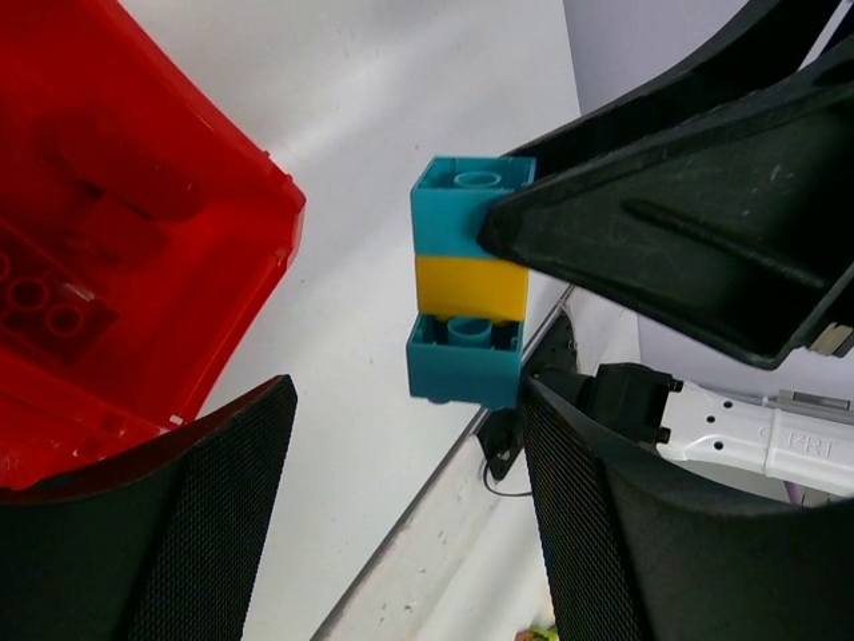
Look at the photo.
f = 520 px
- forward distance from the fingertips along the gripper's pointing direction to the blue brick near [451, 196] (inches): 1.1
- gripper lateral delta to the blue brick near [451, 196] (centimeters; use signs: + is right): +1.2
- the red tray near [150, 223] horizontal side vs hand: left
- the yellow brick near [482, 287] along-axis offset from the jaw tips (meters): 0.017
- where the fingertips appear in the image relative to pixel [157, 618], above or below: above
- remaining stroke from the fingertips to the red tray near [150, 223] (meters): 0.092
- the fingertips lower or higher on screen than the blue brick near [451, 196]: lower
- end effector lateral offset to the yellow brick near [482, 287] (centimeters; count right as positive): +2.1
